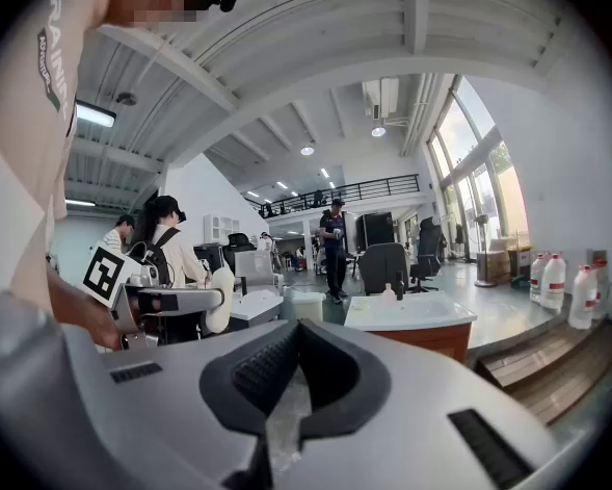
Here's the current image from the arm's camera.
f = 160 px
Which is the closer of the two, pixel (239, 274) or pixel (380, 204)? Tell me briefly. Pixel (239, 274) and pixel (380, 204) differ in depth, and the closer of them is pixel (239, 274).
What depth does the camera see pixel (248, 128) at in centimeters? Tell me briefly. Pixel (248, 128) sits 535 centimeters from the camera.
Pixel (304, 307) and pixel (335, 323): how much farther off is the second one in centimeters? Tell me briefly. Along the optical axis, pixel (335, 323) is offset behind pixel (304, 307) by 30 centimeters.
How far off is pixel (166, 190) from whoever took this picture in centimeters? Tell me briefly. The camera sees pixel (166, 190) at a depth of 178 centimeters.
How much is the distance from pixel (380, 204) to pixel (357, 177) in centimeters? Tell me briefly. Between pixel (380, 204) and pixel (357, 177), the distance is 161 centimeters.
